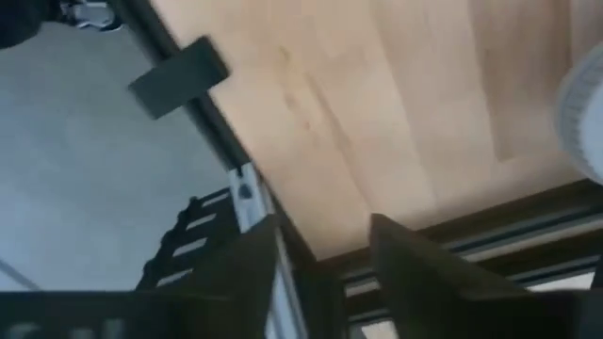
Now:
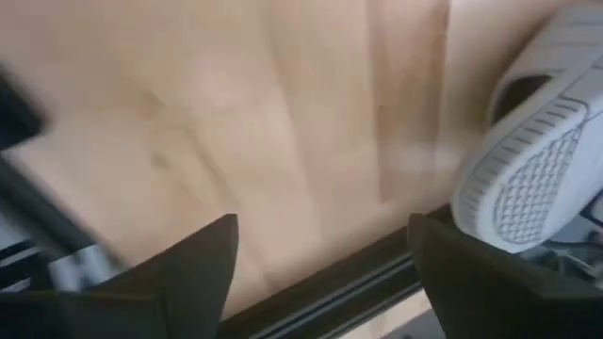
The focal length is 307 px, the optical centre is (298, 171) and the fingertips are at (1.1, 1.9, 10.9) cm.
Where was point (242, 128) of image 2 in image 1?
[350, 75]
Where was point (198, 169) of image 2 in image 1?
[317, 109]
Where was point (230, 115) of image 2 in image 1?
[340, 64]
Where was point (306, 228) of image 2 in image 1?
[417, 187]
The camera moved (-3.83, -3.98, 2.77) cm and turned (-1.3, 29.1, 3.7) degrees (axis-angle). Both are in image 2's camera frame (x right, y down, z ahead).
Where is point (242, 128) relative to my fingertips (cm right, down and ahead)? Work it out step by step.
In image 1: (350, 75)
Lens distortion: small
Corrected for the turn = (350, 75) rotated by (1.3, -29.1, -3.7) degrees = (182, 64)
Shift in y = 64 − 128 = -64 px
Pixels from centre = 64 − 171 = -107 px
Depth = (focal length × move down − pixels from centre × move ahead) / shift = (307 × (-3.98) − (-107) × 2.77) / (-64) = (-1221.86 − (-296.39)) / (-64) = -925.47 / (-64) = 14.5 cm
Right of the camera = (x − centre x) × depth / focal length = (242 − 298) × 14.5 / 307 = -2.6 cm
Down from the camera = (y − centre y) × depth / focal length = (128 − 171) × 14.5 / 307 = -2.0 cm
From the fingertips = (right, down, depth) − fingertips = (-2.6, -2.0, 14.5) − (1.1, 1.9, 10.9) = (-3.7, -3.9, 3.6) cm
Between the fingers? no
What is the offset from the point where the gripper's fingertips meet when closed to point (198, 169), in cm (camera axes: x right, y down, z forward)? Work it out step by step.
In image 1: (317, 109)
Lens distortion: small
Corrected for the turn = (317, 109) rotated by (1.3, -29.1, -3.7) degrees = (146, 99)
Shift in y = 99 − 169 = -70 px
Pixels from centre = 99 − 171 = -72 px
Depth = (focal length × move down − pixels from centre × move ahead) / shift = (307 × (-3.98) − (-72) × 2.77) / (-70) = (-1221.86 − (-199.44)) / (-70) = -1022.42 / (-70) = 14.6 cm
Right of the camera = (x − centre x) × depth / focal length = (198 − 298) × 14.6 / 307 = -4.8 cm
Down from the camera = (y − centre y) × depth / focal length = (169 − 171) × 14.6 / 307 = -0.1 cm
From the fingertips = (right, down, depth) − fingertips = (-4.8, -0.1, 14.6) − (1.1, 1.9, 10.9) = (-5.9, -2.0, 3.7) cm
Between the fingers? no
